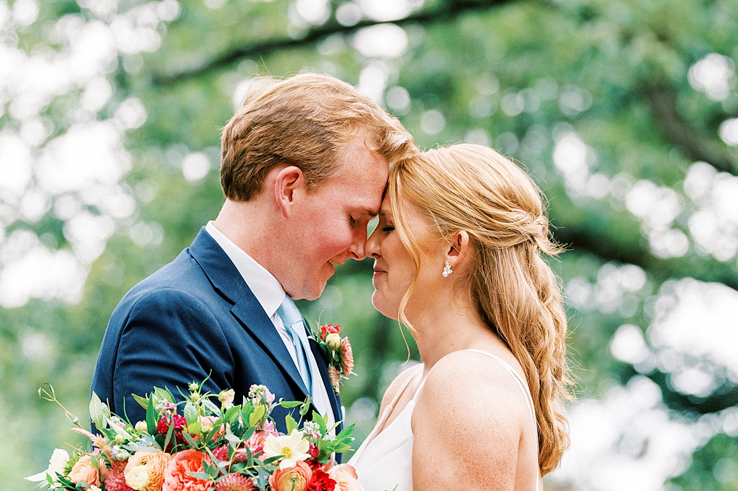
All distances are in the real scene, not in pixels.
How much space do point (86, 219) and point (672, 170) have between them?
679 centimetres

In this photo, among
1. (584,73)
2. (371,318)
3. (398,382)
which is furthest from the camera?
(371,318)

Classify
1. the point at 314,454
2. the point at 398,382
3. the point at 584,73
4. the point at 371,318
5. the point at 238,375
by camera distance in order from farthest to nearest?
1. the point at 371,318
2. the point at 584,73
3. the point at 398,382
4. the point at 238,375
5. the point at 314,454

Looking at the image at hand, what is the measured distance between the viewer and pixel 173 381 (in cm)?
264

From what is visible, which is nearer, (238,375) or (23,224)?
(238,375)

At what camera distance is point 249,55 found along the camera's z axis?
1255 centimetres

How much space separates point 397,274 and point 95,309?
10.6 meters

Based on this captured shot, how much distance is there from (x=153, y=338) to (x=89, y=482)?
17.5 inches

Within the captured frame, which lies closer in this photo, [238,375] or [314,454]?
[314,454]

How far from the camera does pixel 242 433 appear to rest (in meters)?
2.41

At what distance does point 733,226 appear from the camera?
11999 millimetres

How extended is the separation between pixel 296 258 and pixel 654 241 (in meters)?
10.3

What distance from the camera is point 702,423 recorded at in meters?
15.2

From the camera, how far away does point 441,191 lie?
3.19m

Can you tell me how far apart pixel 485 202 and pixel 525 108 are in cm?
1058

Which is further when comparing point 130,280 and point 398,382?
point 130,280

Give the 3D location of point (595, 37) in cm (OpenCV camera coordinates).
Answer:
(230, -210, 1094)

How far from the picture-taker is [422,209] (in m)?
3.21

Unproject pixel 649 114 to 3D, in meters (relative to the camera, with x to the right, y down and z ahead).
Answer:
(3.28, -1.53, 12.61)

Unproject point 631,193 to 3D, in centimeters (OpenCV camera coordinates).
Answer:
(322, -64, 1327)

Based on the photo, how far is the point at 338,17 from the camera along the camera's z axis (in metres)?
12.7

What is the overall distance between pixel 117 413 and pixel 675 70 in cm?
971

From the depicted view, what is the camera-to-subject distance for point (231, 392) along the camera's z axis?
2413 mm
